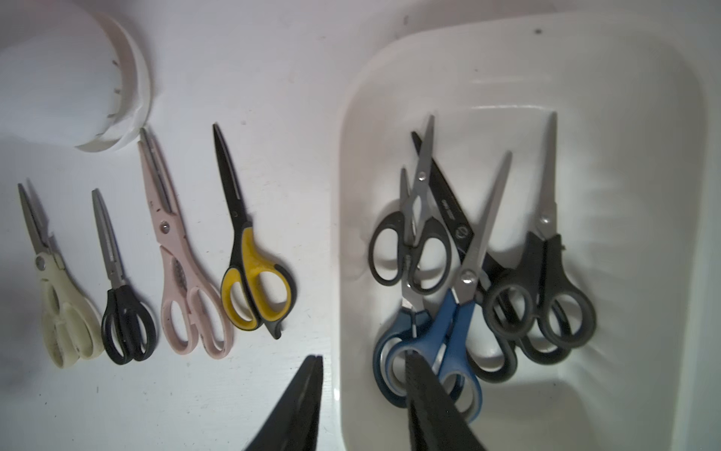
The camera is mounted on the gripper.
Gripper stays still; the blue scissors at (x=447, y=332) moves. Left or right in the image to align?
left

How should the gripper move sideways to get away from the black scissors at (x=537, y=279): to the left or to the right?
left

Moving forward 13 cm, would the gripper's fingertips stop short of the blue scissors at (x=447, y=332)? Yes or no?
no

